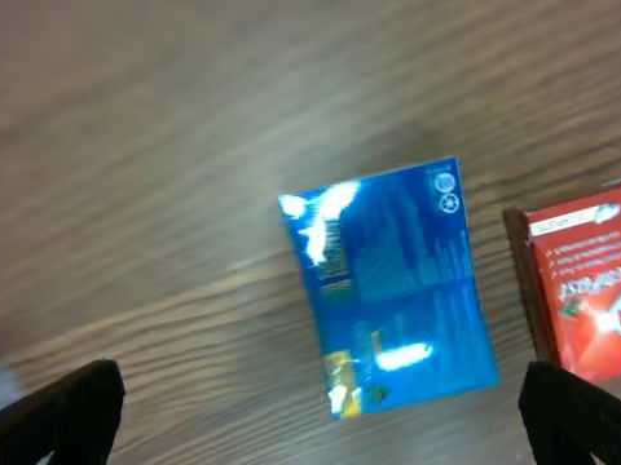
To be level with the blue box near (x=378, y=230), the gripper must still advance 10.2 centimetres.
I need to move sideways to line up with the blue box near (x=378, y=230), and the move is 2.8 centimetres to the right.
